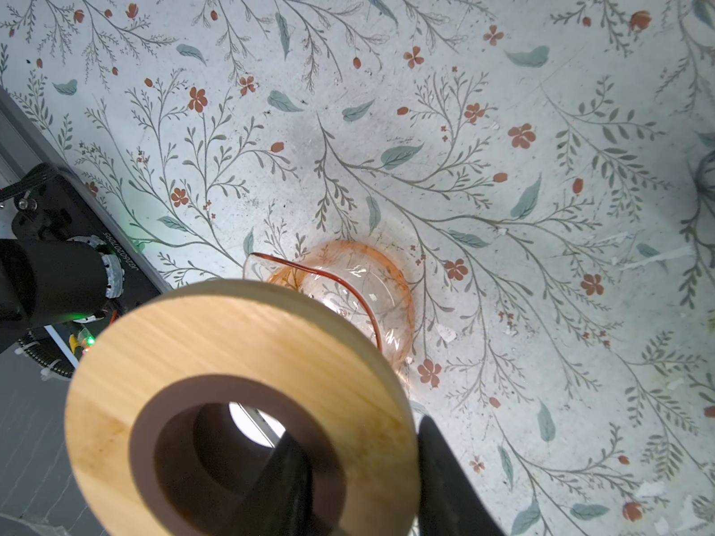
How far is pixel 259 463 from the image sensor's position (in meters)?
0.102

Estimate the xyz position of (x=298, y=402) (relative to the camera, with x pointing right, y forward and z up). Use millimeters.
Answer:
(-14, 73, -30)

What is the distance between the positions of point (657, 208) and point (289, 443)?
0.249 m

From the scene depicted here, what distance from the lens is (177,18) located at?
25.3cm

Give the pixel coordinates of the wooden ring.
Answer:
[229, 343]

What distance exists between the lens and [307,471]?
76 mm

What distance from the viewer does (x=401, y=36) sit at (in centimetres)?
21.6

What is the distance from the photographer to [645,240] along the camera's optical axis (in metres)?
0.190

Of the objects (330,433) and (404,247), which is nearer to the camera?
(330,433)

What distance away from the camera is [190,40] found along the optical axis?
0.251 meters

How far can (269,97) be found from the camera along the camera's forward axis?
239 millimetres

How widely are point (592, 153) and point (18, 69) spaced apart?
0.500m

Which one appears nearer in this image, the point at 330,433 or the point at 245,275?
the point at 330,433

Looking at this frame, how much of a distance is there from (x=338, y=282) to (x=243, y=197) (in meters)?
0.102

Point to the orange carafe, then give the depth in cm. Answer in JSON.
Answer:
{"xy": [362, 287], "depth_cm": 23.1}

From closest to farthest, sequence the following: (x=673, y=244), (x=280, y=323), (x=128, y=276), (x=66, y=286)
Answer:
(x=280, y=323)
(x=673, y=244)
(x=66, y=286)
(x=128, y=276)

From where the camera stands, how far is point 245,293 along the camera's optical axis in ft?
0.239

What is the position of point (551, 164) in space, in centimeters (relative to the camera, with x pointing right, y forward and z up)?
(13.1, 19.9, 6.6)
